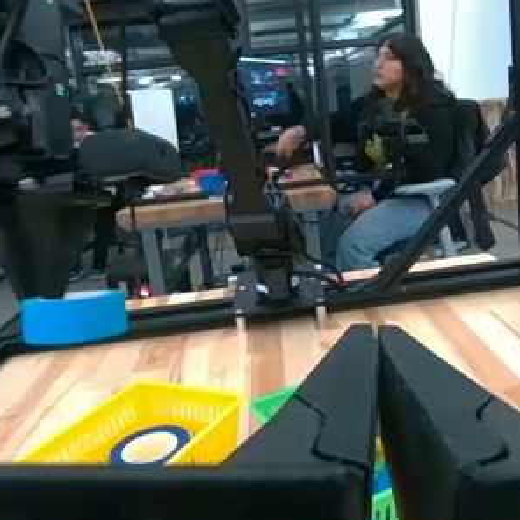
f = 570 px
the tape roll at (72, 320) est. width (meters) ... 0.031
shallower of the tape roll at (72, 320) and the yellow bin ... tape roll
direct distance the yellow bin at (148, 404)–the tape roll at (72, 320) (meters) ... 0.167
